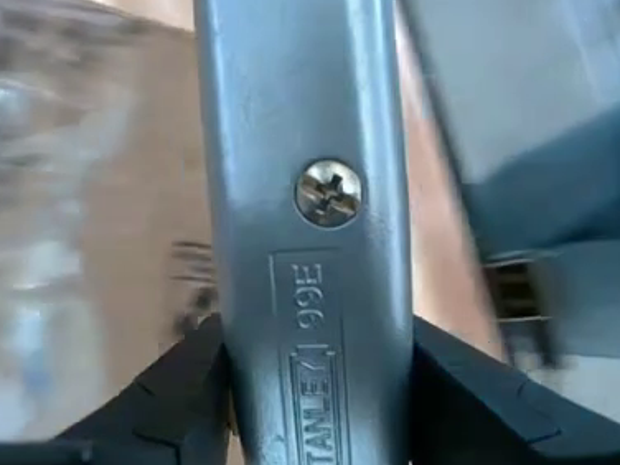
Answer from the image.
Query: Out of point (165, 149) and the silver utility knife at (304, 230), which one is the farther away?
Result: Looks like point (165, 149).
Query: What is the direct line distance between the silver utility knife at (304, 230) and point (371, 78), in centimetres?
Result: Approximately 2.3 cm.
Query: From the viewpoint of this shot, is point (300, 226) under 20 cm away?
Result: Yes
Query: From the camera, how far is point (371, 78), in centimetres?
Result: 7.4 cm from the camera.
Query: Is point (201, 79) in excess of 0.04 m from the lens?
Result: Yes
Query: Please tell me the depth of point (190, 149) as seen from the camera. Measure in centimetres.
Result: It's about 16.7 cm away.
